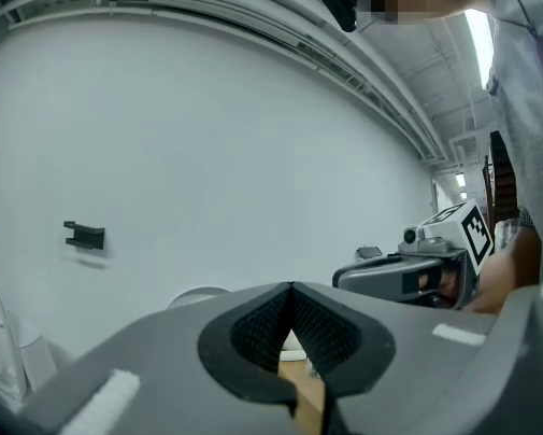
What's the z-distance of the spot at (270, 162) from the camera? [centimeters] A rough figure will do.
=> About 90 centimeters
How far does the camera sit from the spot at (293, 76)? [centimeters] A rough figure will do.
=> About 99 centimeters
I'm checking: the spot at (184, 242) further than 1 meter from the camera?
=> No
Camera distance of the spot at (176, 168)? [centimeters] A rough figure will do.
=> About 70 centimeters
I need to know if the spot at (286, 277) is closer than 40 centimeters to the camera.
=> No
